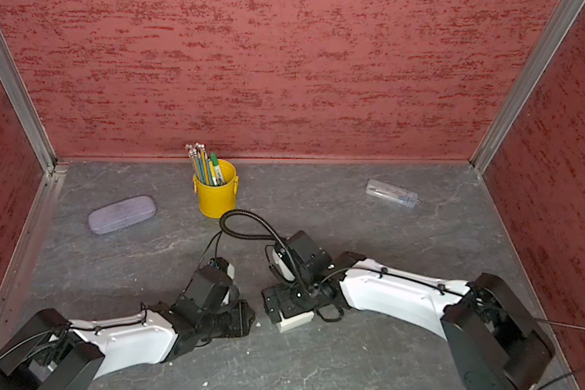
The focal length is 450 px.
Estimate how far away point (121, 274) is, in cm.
101.1
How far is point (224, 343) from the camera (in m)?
0.913
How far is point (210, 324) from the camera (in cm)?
76.4
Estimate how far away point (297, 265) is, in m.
0.741
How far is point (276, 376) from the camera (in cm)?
87.3
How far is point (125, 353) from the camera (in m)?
0.556
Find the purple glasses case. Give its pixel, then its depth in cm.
(110, 216), 107.4 cm
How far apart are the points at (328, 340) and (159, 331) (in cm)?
42.8
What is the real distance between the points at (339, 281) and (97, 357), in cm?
35.1
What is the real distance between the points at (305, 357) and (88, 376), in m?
0.528
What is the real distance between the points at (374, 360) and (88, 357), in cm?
61.5
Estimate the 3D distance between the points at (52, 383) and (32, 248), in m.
0.719
